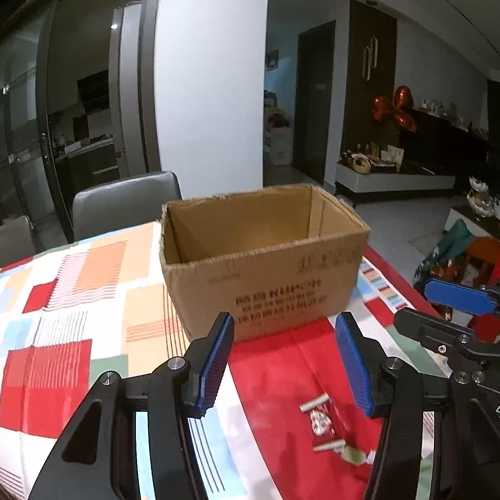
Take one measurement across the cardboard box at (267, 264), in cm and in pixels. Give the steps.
Physical size ≈ 20.3 cm
Edges: (257, 191), (277, 331)
Size in the image = √((277 − 257)² + (331 − 191)²) = 141 px
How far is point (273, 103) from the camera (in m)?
3.47
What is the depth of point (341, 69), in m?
1.93
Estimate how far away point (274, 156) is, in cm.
347.9
